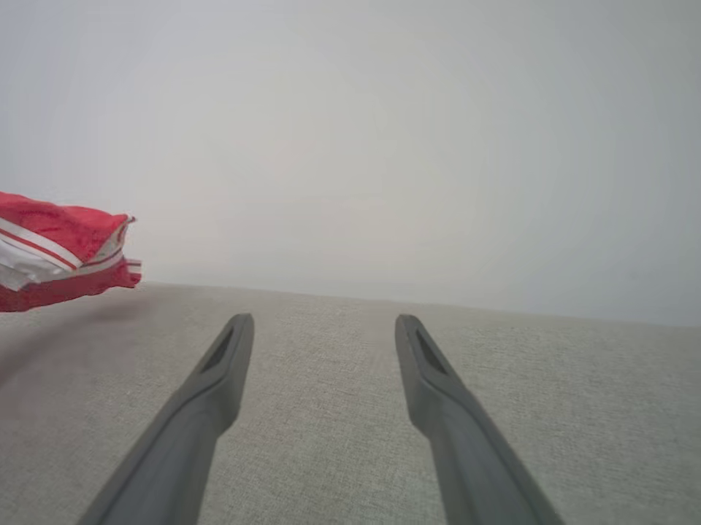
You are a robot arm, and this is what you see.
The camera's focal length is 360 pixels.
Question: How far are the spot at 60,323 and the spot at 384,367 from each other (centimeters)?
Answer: 42.3 centimeters

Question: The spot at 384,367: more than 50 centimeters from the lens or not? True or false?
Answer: False

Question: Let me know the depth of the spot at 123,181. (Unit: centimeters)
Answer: 61.1 centimeters

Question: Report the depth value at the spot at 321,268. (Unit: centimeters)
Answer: 58.9 centimeters

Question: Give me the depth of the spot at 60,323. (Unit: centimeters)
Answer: 41.9 centimeters

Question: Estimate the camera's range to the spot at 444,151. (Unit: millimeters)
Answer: 484 millimeters

